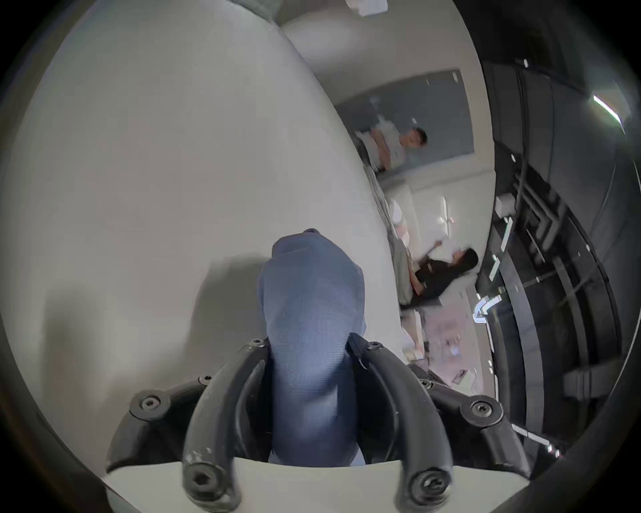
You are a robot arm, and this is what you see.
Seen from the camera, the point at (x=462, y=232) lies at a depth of 3545 mm.
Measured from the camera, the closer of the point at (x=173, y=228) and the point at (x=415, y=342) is the point at (x=173, y=228).
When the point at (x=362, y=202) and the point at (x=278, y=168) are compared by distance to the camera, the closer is the point at (x=278, y=168).
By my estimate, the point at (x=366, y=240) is 577 mm from the camera.
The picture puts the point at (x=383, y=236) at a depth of 1010 mm.
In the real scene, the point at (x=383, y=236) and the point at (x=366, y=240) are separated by 482 mm, point to point.
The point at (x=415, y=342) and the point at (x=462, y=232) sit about 2765 mm from each other.
